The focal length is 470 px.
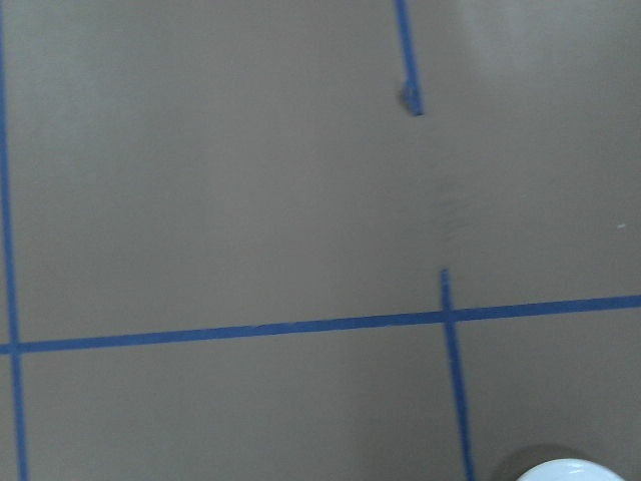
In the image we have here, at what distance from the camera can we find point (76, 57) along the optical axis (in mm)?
450

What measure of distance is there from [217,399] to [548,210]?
325mm

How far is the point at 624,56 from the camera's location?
387 mm

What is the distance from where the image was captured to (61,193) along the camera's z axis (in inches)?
17.43

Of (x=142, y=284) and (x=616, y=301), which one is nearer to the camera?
(x=616, y=301)

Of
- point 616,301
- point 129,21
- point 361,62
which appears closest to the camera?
point 616,301

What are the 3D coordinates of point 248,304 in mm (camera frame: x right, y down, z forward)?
(-64, 54, 412)

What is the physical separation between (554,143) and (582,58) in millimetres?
77

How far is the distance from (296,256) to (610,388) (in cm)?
27.6

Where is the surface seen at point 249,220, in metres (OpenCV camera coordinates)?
(-0.064, -0.020, 0.418)

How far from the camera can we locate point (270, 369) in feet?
1.333

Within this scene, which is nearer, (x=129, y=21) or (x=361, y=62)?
(x=361, y=62)

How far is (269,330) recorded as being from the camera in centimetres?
40.9

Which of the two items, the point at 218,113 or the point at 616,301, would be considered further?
the point at 218,113

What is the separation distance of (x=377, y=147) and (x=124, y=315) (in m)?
0.274

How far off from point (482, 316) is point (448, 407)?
0.080 m

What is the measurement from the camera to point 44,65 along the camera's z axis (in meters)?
0.454

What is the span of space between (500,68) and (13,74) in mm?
462

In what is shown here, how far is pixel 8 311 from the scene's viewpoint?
44.1 centimetres

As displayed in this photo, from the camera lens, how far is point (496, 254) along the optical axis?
389mm

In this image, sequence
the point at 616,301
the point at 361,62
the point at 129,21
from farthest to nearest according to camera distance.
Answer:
the point at 129,21, the point at 361,62, the point at 616,301

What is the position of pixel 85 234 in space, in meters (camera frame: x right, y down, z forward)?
(-0.221, -0.008, 0.437)

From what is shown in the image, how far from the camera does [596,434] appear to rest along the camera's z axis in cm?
36.9
